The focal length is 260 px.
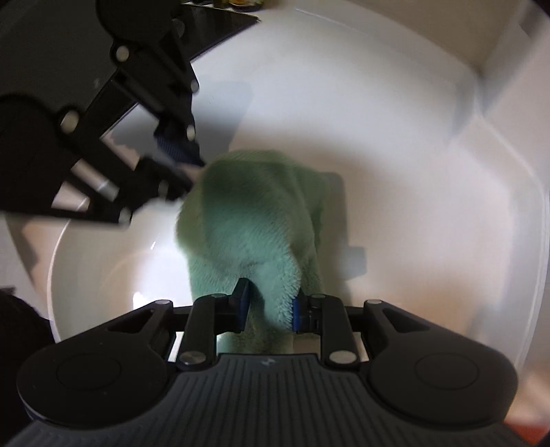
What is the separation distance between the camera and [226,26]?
11.68 inches

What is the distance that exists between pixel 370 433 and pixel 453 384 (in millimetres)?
25

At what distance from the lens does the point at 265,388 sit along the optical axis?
0.050m

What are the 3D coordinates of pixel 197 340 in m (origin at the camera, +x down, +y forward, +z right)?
(0.029, 0.065, -0.023)

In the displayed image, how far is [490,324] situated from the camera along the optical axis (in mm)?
173

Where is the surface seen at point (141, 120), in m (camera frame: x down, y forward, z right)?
(-0.124, 0.226, -0.147)

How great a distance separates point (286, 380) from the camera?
5.3 centimetres

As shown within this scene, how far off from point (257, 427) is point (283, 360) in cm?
2.2

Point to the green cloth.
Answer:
[254, 220]

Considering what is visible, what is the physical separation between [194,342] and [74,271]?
0.215m

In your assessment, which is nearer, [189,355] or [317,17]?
[189,355]

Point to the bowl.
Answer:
(102, 254)

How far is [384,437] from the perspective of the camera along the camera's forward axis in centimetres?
3.5

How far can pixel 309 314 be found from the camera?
96 millimetres

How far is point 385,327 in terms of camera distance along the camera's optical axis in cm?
7.1

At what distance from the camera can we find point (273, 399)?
46mm

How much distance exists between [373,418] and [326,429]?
0.033 ft

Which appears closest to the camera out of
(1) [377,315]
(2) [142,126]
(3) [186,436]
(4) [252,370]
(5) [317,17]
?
(3) [186,436]
